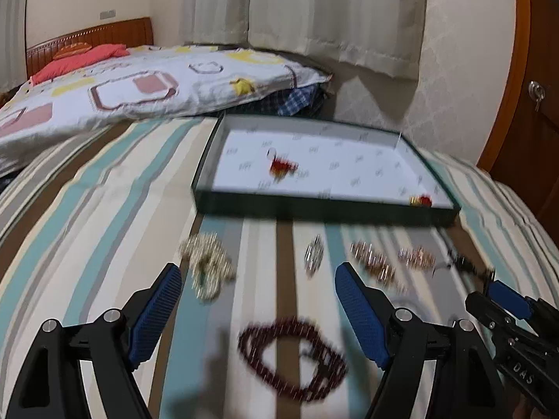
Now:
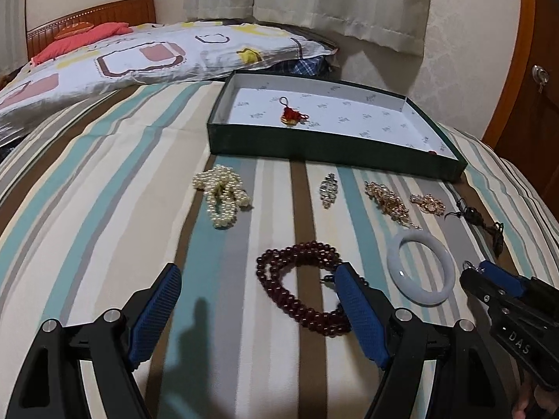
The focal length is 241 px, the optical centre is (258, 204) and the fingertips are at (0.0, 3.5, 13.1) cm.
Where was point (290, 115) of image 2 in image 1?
[279, 166]
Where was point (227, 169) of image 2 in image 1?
[212, 237]
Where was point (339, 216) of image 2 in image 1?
[322, 285]
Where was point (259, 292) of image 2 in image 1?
[240, 365]
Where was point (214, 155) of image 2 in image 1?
[201, 214]
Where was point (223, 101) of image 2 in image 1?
[211, 151]
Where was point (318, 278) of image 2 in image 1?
[297, 353]
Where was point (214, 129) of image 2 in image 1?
[199, 193]
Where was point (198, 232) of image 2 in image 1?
[184, 306]
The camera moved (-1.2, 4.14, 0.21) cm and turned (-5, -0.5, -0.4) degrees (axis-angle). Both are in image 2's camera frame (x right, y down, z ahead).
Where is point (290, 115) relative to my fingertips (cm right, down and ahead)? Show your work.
In image 1: (279, 166)
Lens distortion: too large to triangulate
Depth: about 29.1 cm
Right of the camera: about 4.2 cm
Down from the camera: about -11.4 cm
From the fingertips = (right, down, depth) - fingertips = (4.2, -11.4, 29.1) - (0.0, 3.5, 13.1) = (4.2, -14.9, 16.0) cm
Between the fingers? no
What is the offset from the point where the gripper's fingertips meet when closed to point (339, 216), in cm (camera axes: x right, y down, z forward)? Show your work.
In image 1: (322, 285)
Lens distortion: too large to triangulate
Depth: about 19.2 cm
Right of the camera: about 6.7 cm
Down from the camera: about 1.0 cm
From the fingertips = (right, down, depth) - fingertips = (6.7, 1.0, 19.2) - (0.0, 3.5, 13.1) = (6.7, -2.5, 6.1) cm
Between the fingers? no
